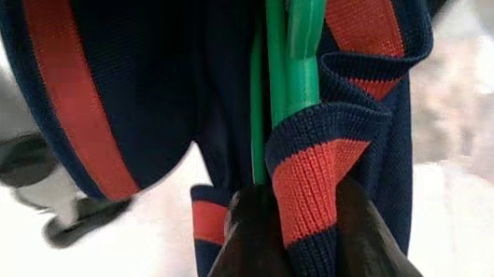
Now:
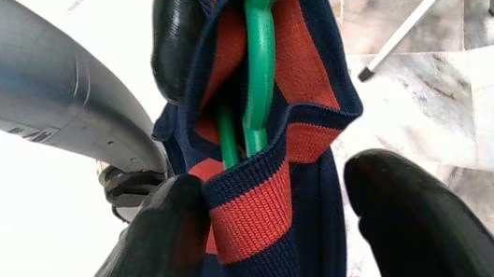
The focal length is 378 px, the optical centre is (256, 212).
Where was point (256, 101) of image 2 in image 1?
moved
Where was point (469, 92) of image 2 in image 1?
out of view
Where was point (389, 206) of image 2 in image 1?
on the gripper
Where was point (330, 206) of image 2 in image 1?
moved
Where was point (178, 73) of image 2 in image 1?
moved
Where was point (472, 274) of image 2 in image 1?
on the gripper
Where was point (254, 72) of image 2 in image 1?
moved
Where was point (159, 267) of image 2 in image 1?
on the gripper
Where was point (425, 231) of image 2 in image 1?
on the gripper
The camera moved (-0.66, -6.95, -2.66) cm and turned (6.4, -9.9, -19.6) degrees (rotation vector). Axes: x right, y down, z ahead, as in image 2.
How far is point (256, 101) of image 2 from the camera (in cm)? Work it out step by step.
Match in image 1: it moved, so can't triangulate
Estimated depth: about 8.6 cm
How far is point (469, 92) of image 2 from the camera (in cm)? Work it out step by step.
Match in image 1: out of view, so can't triangulate
Estimated depth: about 93.5 cm
